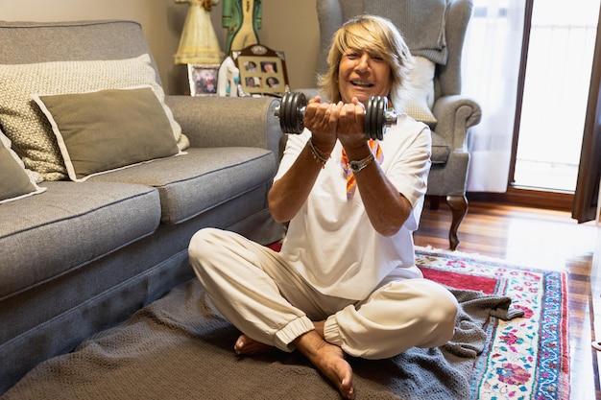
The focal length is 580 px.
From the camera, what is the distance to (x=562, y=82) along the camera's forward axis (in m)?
4.06

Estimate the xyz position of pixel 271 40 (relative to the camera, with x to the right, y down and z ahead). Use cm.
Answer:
(-20, -108, 391)

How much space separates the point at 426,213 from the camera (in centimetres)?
324

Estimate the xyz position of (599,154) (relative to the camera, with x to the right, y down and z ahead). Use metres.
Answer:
(1.41, -0.21, 2.72)

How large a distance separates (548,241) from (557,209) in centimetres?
72

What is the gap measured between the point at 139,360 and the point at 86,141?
2.49 feet

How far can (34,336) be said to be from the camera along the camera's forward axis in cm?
140

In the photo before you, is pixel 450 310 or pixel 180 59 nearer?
pixel 450 310

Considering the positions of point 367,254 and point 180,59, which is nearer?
point 367,254

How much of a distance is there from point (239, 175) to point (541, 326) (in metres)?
1.12

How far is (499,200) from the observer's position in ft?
11.6

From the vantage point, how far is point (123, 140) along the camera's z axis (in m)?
1.95

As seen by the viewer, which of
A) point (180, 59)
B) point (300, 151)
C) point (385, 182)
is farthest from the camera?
point (180, 59)

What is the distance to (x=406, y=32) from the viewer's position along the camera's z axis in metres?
3.12

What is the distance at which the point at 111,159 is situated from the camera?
191 centimetres

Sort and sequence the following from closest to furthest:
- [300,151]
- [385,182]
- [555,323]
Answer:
[385,182]
[300,151]
[555,323]

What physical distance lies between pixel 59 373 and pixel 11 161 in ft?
1.92

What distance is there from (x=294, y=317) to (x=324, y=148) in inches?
16.8

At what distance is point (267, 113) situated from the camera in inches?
92.7

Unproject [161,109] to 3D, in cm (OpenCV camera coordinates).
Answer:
(-53, -34, 219)

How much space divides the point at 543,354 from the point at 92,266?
1265 mm

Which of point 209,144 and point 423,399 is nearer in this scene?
point 423,399

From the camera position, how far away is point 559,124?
4.35m
